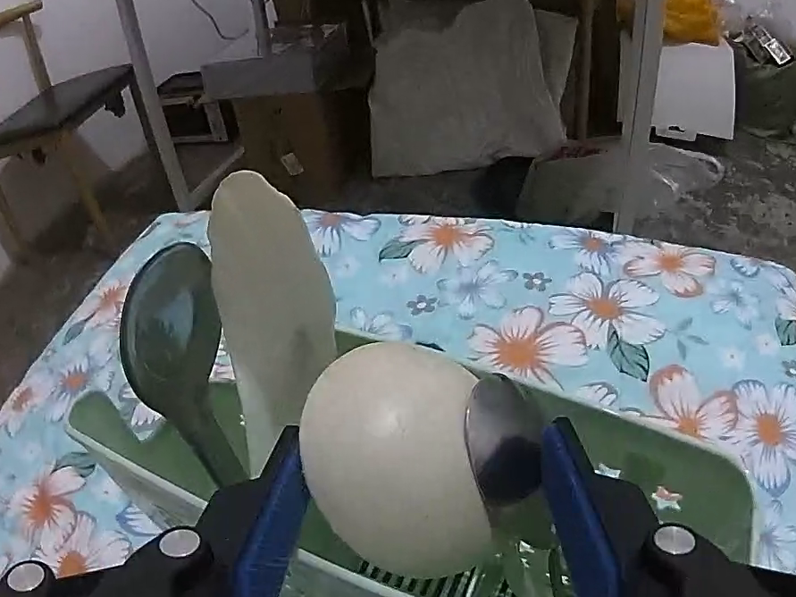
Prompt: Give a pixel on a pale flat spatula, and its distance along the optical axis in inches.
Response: <269, 303>, 6 in

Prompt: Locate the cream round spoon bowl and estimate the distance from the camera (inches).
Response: <394, 473>, 4 in

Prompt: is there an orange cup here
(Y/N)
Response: N

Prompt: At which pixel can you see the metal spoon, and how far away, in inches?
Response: <506, 446>, 4 in

